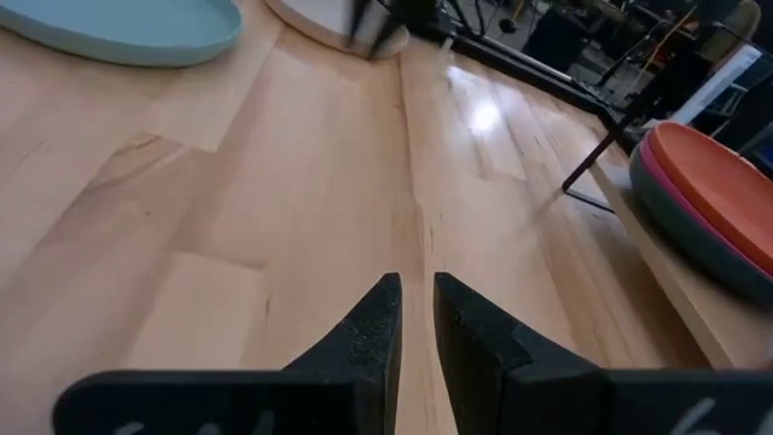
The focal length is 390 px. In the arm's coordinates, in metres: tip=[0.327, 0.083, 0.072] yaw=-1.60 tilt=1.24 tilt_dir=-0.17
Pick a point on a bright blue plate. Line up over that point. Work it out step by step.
Bright blue plate: at (98, 36)
Going straight down, the gripper lands at: (325, 413)
Offset right in the image ≈ -0.178 m
Offset up in the image ≈ 0.184 m
Image right, in the arm's axes = (cos(yaw), sin(yaw)) = (cos(-1.60), sin(-1.60)) = (-0.029, -1.000)
Image up, in the arm's axes = (-sin(yaw), cos(yaw)) = (1.000, -0.029)
Move = offset right × image right + offset up × image up = -0.178 × (-0.029, -1.000) + 0.184 × (1.000, -0.029) = (0.189, 0.173) m
Goal = tip + move = (0.327, 0.083) + (0.189, 0.173) = (0.516, 0.256) m
Distance to move = √(0.189² + 0.173²) = 0.256 m
Lined up before moving (within 0.02 m)? 0.256 ≥ 0.02, so no
